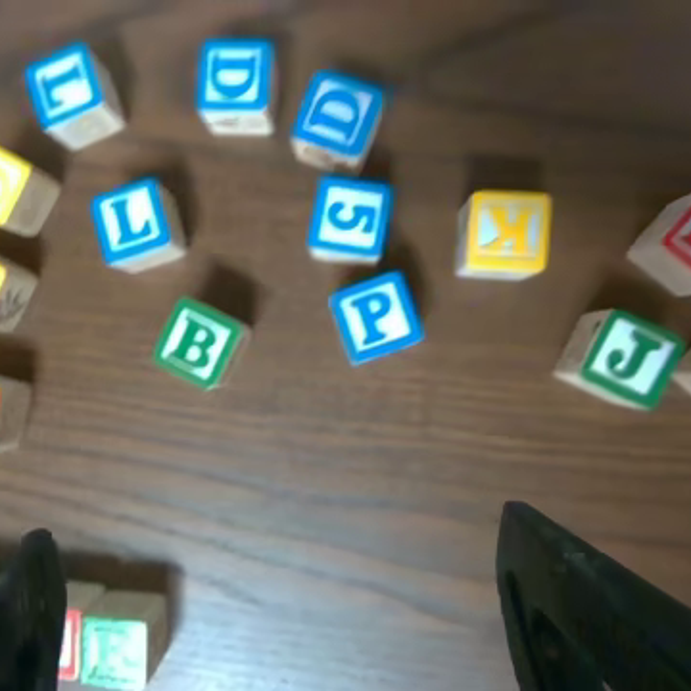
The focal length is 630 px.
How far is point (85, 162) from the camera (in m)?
0.304
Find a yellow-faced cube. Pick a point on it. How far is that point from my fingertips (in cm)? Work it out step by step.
Where the fingertips would meet: at (259, 571), depth: about 9.5 cm
Yellow-faced cube: at (503, 217), depth: about 24.4 cm
Forward = object depth - fingertip depth = 24.4 - 9.5 = 14.9 cm
Right of the fingertips: about 9.6 cm
Down from the fingertips: about -8.4 cm
Straight-line distance = sqrt(forward^2 + right^2 + down^2) = sqrt(14.9^2 + 9.6^2 + (-8.4)^2) = 19.6 cm
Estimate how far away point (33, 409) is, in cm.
30.6
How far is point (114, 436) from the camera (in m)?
0.299
